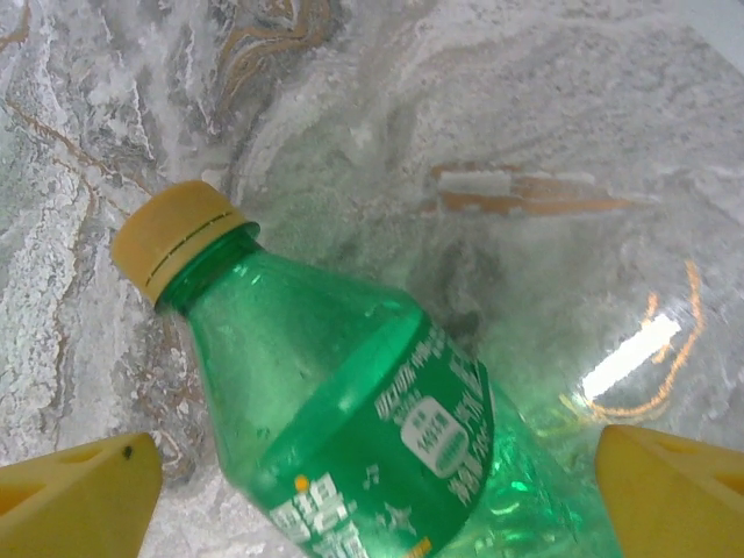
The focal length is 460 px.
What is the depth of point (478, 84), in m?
0.12
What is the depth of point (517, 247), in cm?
12.7
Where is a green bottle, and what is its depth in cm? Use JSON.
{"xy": [373, 441], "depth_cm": 8.5}
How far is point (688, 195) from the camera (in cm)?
11.5
